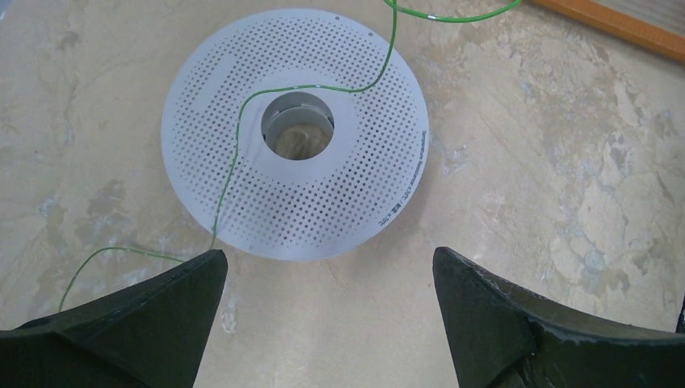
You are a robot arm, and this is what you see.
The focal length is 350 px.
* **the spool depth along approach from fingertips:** 87 mm
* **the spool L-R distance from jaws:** left 17 mm
